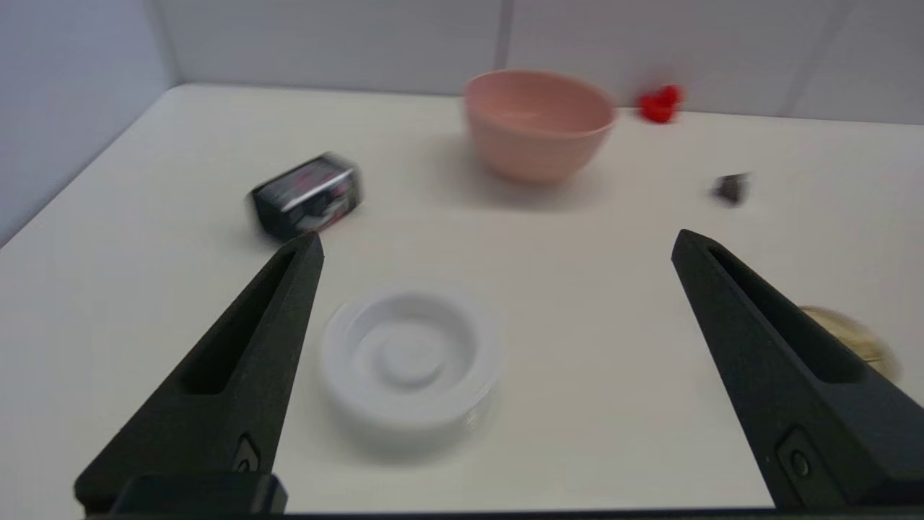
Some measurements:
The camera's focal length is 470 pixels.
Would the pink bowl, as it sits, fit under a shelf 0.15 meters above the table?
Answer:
Yes.
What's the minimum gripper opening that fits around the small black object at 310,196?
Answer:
0.054 meters.
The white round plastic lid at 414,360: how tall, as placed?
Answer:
0.033 meters.
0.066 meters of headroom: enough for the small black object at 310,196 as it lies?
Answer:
Yes.
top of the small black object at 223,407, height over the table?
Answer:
0.185 meters.
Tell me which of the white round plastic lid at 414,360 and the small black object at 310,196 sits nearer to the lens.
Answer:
The white round plastic lid.
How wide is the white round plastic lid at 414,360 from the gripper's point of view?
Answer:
0.100 meters.
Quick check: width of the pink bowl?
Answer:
0.123 meters.
